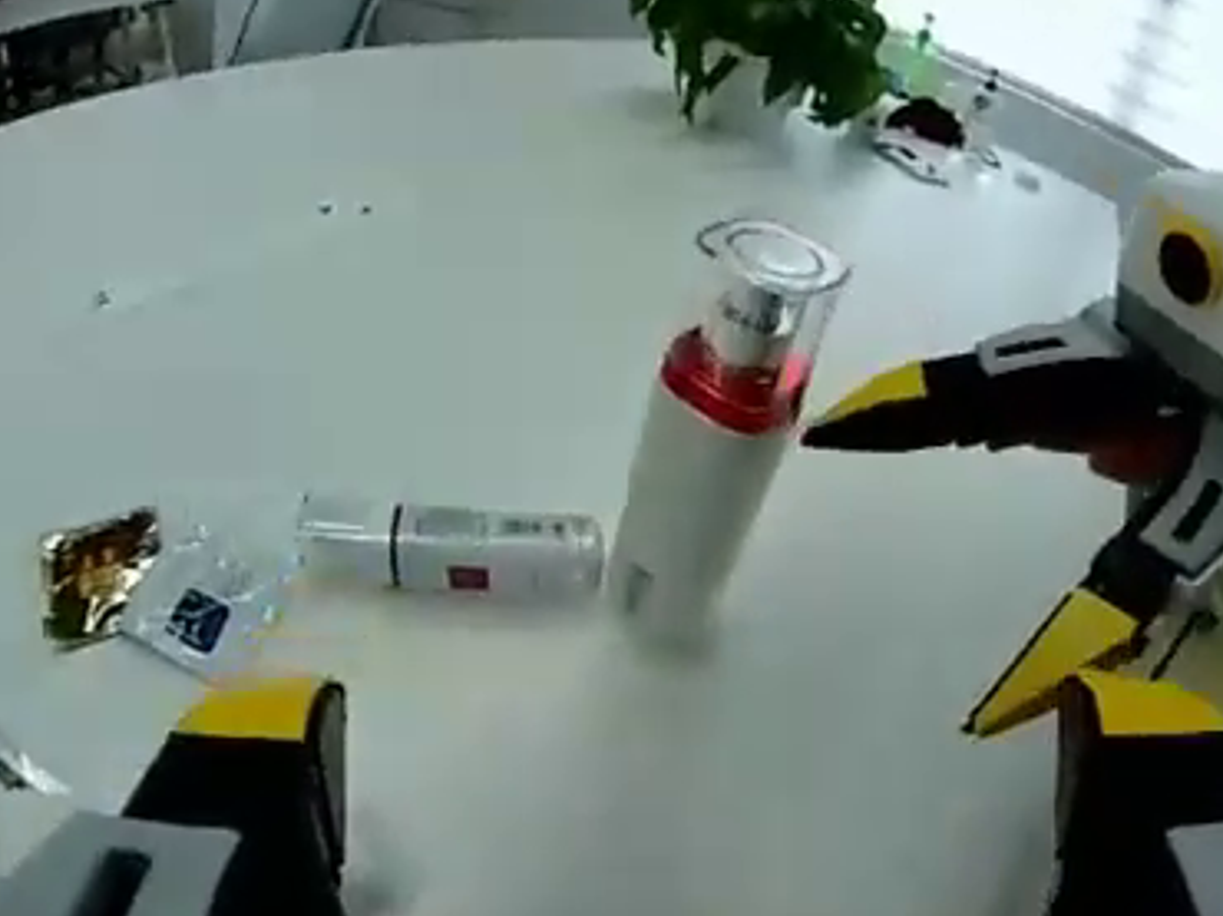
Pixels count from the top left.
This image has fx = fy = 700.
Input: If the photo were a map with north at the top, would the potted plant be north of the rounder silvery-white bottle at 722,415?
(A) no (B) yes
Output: (B) yes
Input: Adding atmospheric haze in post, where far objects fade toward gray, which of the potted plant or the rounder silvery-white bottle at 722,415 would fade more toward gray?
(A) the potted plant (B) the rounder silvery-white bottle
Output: (A) the potted plant
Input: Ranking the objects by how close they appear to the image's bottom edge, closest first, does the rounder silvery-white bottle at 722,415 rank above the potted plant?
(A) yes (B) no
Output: (A) yes
